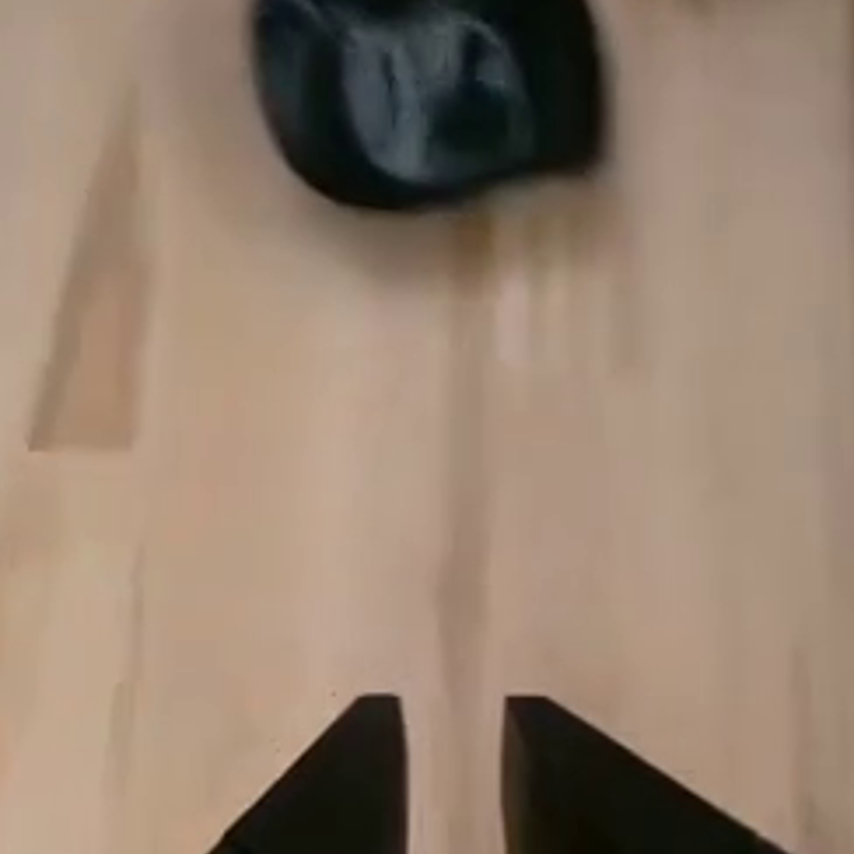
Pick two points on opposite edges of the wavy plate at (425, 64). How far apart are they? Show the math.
Physical span ≈ 8.5 cm
Edges: (258, 85), (593, 29)
Apparent span = sqrt((593 - 258)^2 + (85 - 29)^2) = 340 px
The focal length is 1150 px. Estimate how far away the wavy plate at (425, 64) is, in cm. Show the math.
Depth = focal length * physical span / apparent span = 1150 * 8.5 / 340 = 28.8 cm
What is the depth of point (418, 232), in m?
0.302
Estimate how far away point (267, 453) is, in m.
0.297
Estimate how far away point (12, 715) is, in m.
0.294
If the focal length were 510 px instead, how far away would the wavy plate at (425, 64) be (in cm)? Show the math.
Depth = focal length * physical span / apparent span = 510 * 8.5 / 340 = 12.8 cm
